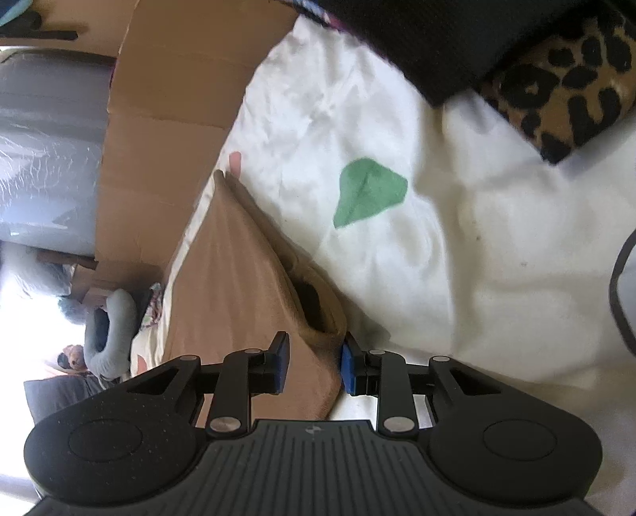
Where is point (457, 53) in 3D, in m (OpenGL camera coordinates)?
(0.049, 0.075, -0.075)

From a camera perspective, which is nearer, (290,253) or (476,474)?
(476,474)

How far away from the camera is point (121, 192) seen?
475 millimetres

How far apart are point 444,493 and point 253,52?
0.427m

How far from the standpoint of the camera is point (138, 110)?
32.7 cm

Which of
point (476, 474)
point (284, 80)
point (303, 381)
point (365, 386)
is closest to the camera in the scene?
point (476, 474)

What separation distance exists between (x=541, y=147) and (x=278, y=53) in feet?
1.018

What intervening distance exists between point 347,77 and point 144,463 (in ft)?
0.753

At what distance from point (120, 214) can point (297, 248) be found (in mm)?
524

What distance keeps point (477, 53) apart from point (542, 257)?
7.4cm

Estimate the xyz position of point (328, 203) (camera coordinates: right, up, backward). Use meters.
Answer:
(0.008, 0.041, -0.184)

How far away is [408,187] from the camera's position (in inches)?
5.31

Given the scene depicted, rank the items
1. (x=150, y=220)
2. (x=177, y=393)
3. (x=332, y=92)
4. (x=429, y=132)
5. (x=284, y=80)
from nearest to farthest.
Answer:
1. (x=177, y=393)
2. (x=429, y=132)
3. (x=332, y=92)
4. (x=284, y=80)
5. (x=150, y=220)

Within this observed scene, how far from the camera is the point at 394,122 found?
0.472 ft

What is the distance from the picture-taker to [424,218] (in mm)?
120

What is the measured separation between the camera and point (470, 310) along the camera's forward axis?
9.9 centimetres

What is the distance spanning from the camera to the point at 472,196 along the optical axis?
10.6 cm

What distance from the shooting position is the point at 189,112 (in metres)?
0.363

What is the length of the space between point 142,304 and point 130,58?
1.958 ft

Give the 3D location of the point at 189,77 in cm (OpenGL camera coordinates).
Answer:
(-16.6, 25.5, -30.9)

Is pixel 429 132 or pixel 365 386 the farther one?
pixel 429 132

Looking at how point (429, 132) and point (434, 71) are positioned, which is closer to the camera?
point (434, 71)

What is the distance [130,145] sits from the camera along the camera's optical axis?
385 millimetres
